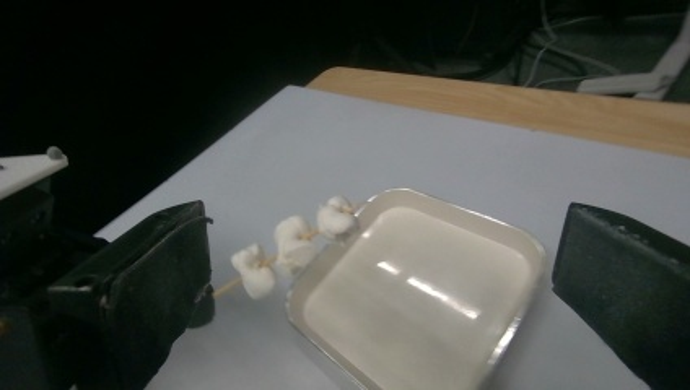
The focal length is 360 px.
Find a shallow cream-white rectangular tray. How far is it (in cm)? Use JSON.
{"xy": [410, 296], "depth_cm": 26.1}
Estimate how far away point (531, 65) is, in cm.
149.9
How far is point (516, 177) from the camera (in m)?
0.307
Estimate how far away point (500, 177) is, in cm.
31.2
